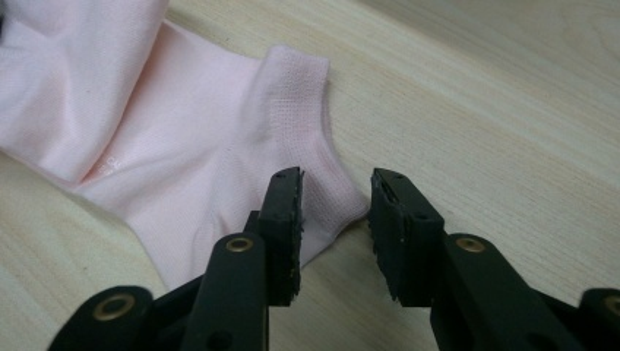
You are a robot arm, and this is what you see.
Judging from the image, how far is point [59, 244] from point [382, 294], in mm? 116
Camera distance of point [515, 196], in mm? 113
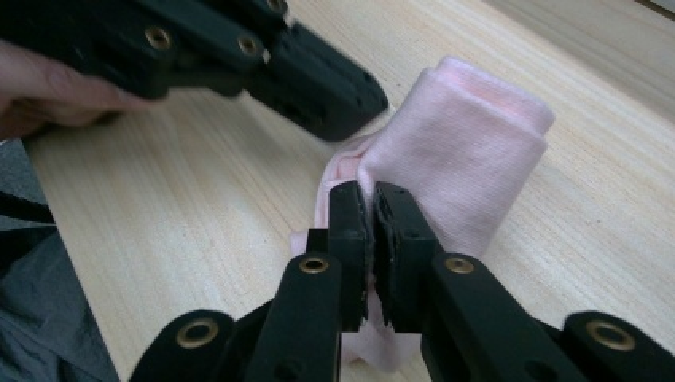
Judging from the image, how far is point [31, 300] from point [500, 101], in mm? 247
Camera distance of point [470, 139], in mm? 79
